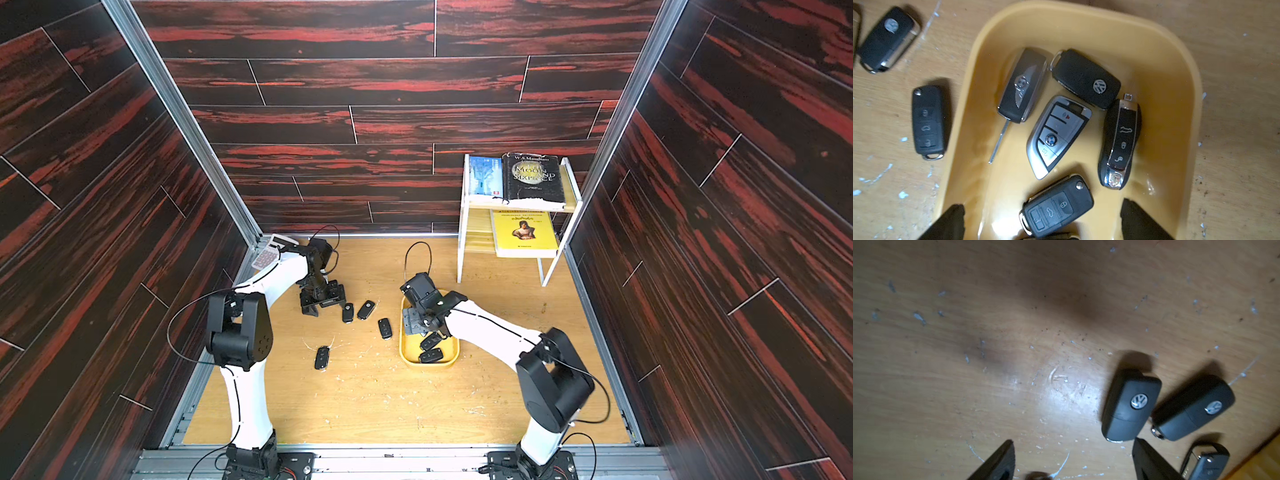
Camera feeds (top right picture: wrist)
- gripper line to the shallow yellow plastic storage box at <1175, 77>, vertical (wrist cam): 1.6 inches up
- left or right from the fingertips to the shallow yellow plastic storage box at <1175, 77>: right
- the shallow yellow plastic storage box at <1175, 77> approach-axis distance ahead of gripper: 3.0 inches
